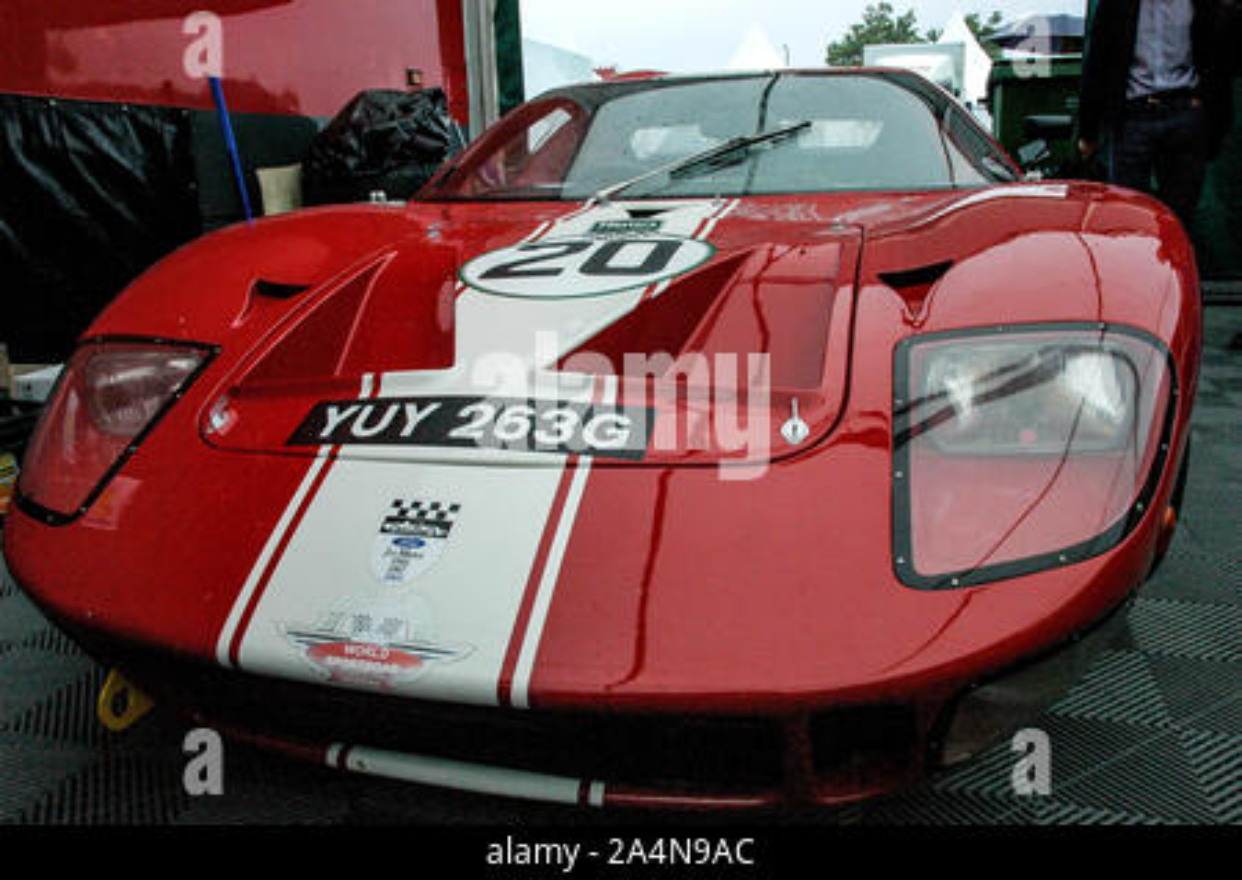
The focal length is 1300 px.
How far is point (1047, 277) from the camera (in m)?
1.876
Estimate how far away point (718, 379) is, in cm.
185.3
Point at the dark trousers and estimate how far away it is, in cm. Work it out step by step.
Pixel: (1163, 153)
Edges: (1146, 103), (1188, 227)
Size in the image = sqrt((1188 - 1146)^2 + (227 - 103)^2) = 131 px
Actual size: about 41.9 cm
Depth = focal length * actual size / size in the image = 1300 * 41.9 / 131 = 415.8 cm
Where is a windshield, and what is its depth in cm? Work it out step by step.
Pixel: (713, 120)
Edges: (420, 197), (983, 136)
Size in the image = sqrt((983 - 420)^2 + (197 - 136)^2) = 566 px
Actual size: about 119.4 cm
Depth = focal length * actual size / size in the image = 1300 * 119.4 / 566 = 274.2 cm
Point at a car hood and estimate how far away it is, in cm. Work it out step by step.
Pixel: (569, 520)
Edges: (23, 520), (1091, 313)
Size in the image = sqrt((1091 - 23)^2 + (520 - 313)^2) = 1088 px
Actual size: about 144.8 cm
Depth = focal length * actual size / size in the image = 1300 * 144.8 / 1088 = 173.0 cm
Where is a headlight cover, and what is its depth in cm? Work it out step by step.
Pixel: (1025, 448)
Edges: (895, 531), (1168, 354)
Size in the image = sqrt((1168 - 895)^2 + (531 - 354)^2) = 325 px
Actual size: about 43.0 cm
Depth = focal length * actual size / size in the image = 1300 * 43.0 / 325 = 172.0 cm
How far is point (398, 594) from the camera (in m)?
1.660
